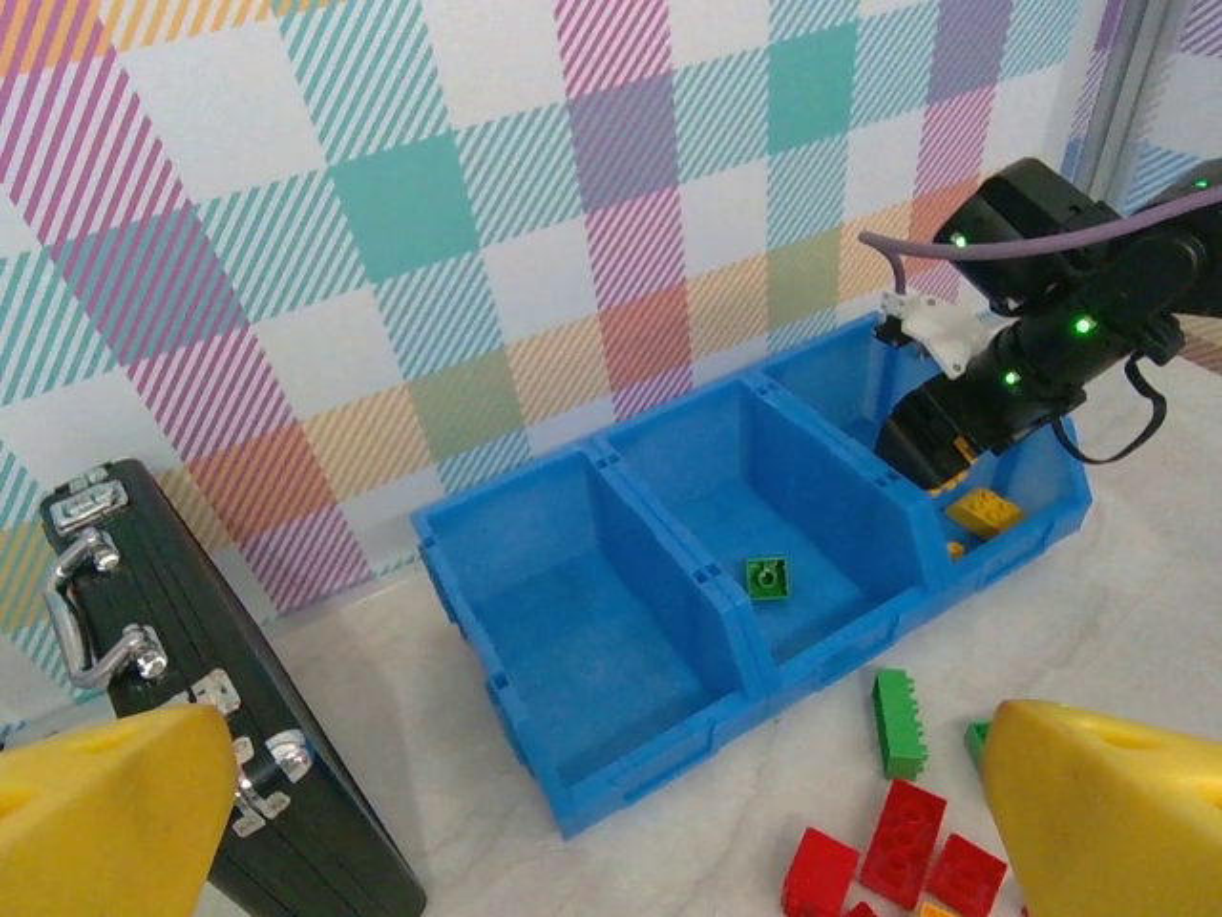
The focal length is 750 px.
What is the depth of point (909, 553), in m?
0.518
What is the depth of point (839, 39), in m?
0.609
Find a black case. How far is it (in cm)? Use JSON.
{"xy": [316, 851], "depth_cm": 34.4}
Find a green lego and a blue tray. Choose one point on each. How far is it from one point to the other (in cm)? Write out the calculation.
Green lego: pixel (898, 711), depth: about 48.4 cm
Blue tray: pixel (587, 572), depth: about 64.3 cm
Gap across the image: about 21.6 cm
Depth gap = 64.3 - 48.4 = 15.9 cm
Total distance = sqrt(gap across the image^2 + depth gap^2) = sqrt(21.6^2 + 15.9^2) = 26.8 cm
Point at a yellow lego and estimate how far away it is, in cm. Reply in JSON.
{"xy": [982, 511], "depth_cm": 61.5}
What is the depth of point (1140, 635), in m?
0.536
